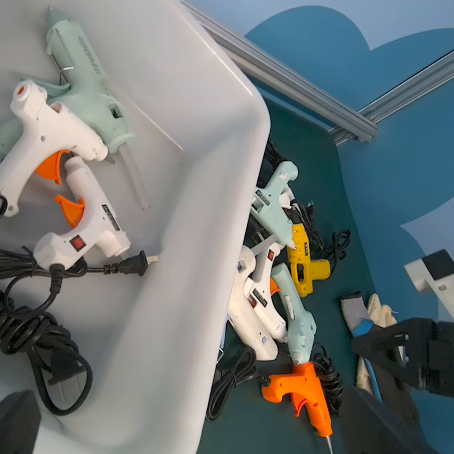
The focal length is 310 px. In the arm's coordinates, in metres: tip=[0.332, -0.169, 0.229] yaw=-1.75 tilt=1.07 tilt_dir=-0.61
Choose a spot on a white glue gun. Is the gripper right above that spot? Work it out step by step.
White glue gun: at (55, 130)
Spot straight below the gripper: (32, 384)
Error right in the image ≈ -0.033 m, ignoring height (the point only appears right of the landing spot because of the viewpoint)
Error up in the image ≈ 0.185 m
Image right, in the arm's axes = (cos(yaw), sin(yaw)) = (cos(-1.75), sin(-1.75)) = (-0.178, -0.984)
Image up, in the arm's axes = (-sin(yaw), cos(yaw)) = (0.984, -0.178)
Move = error right × image right + error up × image up = -0.033 × (-0.178, -0.984) + 0.185 × (0.984, -0.178) = (0.188, 0.000) m
New position = tip + move = (0.332, -0.169) + (0.188, 0.000) = (0.520, -0.169) m
Length of the move = √(0.188² + 0.000²) = 0.188 m
Lined up (within 0.02 m)? 0.188 ≥ 0.02, so no
